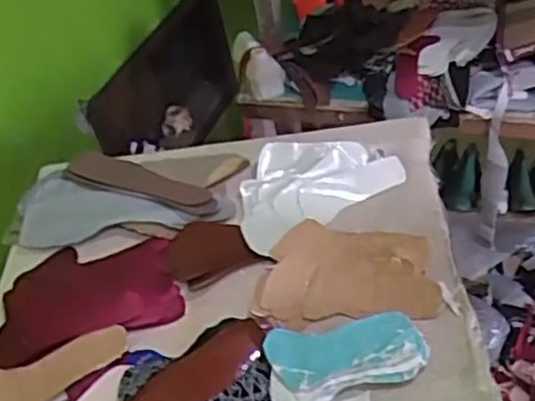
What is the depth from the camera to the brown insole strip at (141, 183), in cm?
98.6
